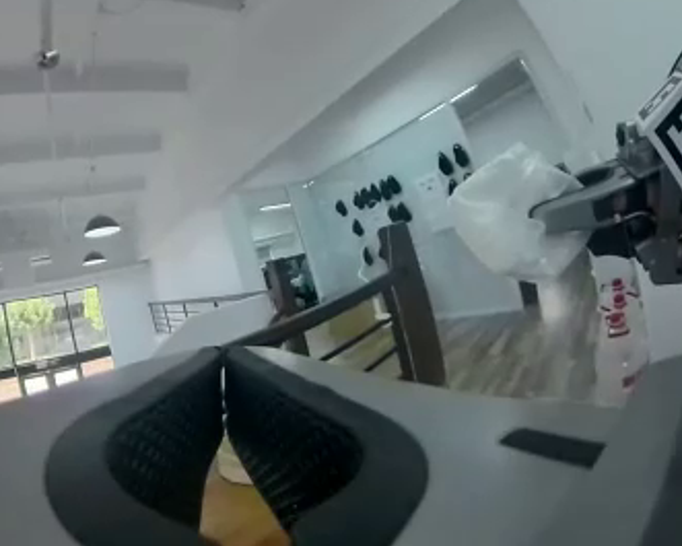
relative depth the surface at column 338, row 182 wrt the surface at column 244, row 11:
2.42 metres
closest to lens, the railing at column 404, row 303 or the surface at column 262, row 118:
the railing at column 404, row 303
measured depth of the surface at column 460, row 141:
3.34 metres
depth to the surface at column 400, row 365:
1.93 metres
viewer distance to the surface at column 122, row 7:
1.48 metres
viewer distance to the surface at column 367, row 252:
4.54 metres
